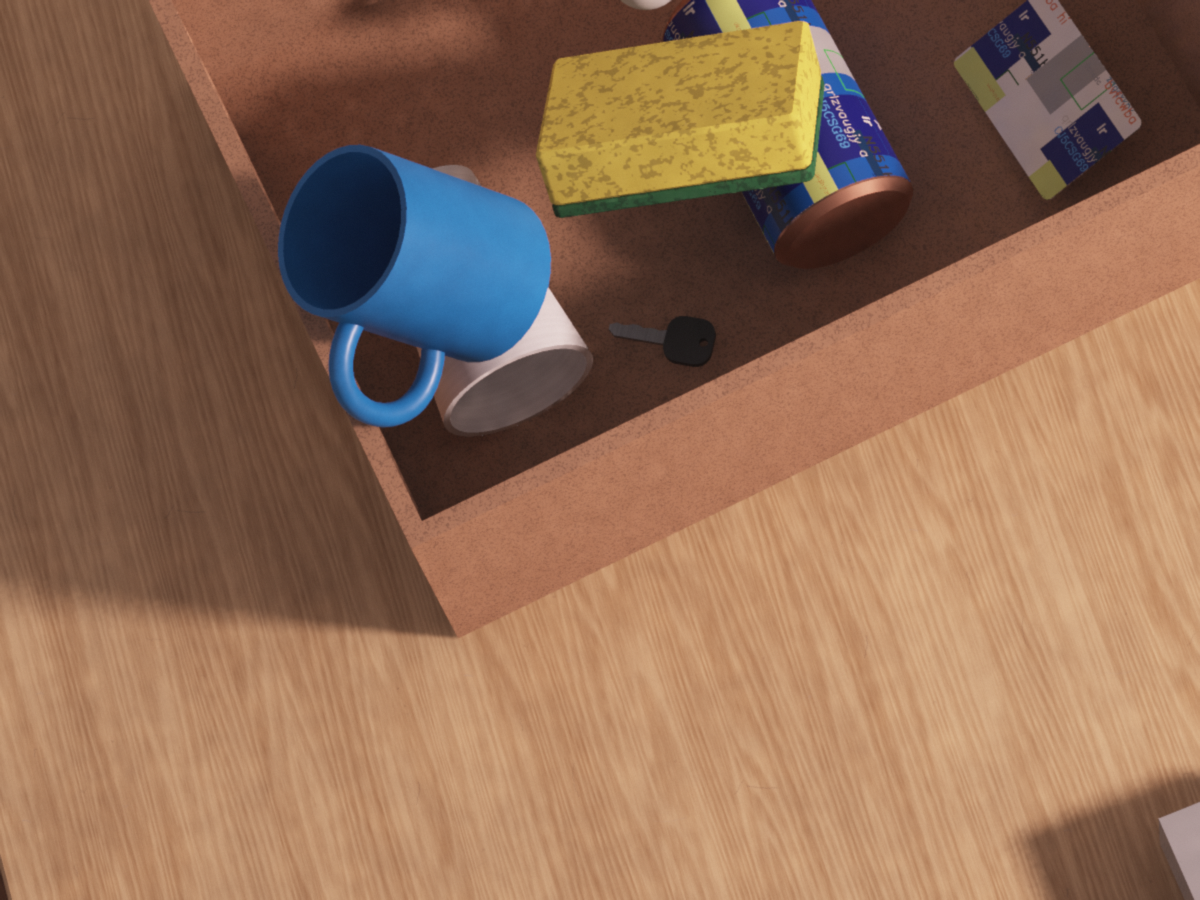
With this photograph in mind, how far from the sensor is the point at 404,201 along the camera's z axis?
1.787 metres

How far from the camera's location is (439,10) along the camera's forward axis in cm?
202.7

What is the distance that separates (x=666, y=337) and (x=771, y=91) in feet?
0.464

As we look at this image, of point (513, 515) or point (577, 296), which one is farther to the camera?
point (577, 296)

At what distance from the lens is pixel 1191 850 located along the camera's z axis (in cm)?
181.2

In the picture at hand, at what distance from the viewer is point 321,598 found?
1.941 meters

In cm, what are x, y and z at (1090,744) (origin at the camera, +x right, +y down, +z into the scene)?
(20.4, 12.3, 187.4)

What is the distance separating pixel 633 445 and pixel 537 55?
0.262 meters

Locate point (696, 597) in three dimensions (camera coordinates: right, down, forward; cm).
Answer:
(4.1, 6.3, 191.9)

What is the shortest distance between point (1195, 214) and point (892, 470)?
0.172 meters

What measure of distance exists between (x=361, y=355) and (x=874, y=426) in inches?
9.06

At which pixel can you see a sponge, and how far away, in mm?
[681,120], 1863 mm

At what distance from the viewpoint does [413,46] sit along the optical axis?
2.022m

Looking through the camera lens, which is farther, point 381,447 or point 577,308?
point 577,308

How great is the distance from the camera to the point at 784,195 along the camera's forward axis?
1.909 meters

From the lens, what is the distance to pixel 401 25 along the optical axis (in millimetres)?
2027

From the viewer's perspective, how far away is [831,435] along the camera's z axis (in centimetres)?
191.0

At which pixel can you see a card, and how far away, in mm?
(1047, 94), 1956 mm

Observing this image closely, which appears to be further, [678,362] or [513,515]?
[678,362]
